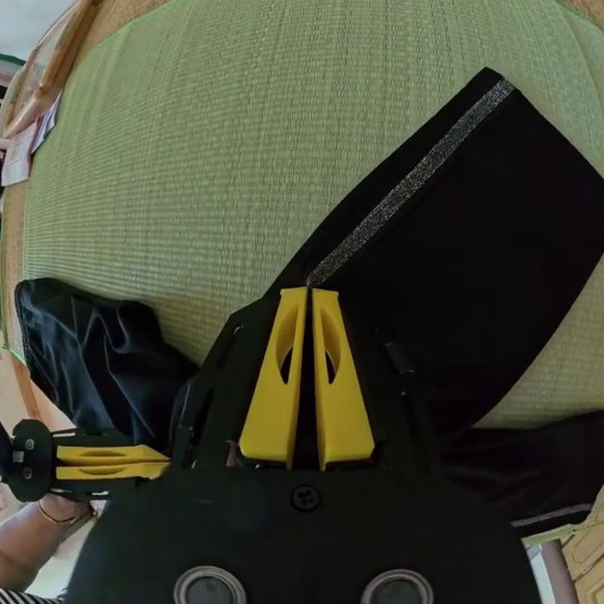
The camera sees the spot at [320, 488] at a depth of 0.046 m.
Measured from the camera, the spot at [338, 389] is 0.075 m away.
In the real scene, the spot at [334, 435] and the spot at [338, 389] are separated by 0.015 m, point to point.
